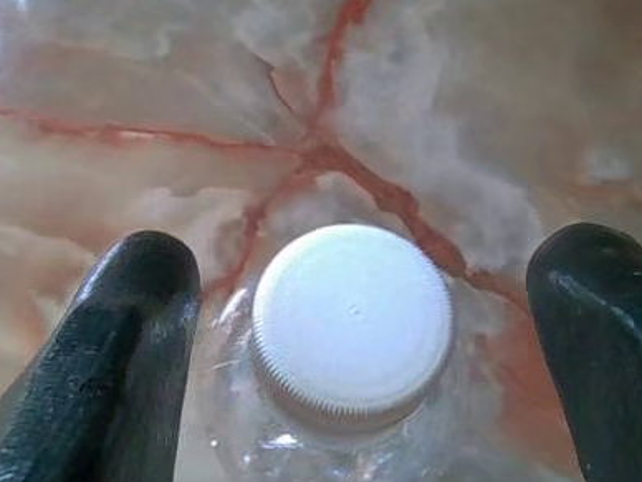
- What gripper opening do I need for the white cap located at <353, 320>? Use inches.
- 1.1in
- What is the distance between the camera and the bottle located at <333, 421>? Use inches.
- 3.6in
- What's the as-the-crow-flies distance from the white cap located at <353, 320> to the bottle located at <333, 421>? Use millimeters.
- 14mm
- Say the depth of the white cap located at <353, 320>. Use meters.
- 0.094m
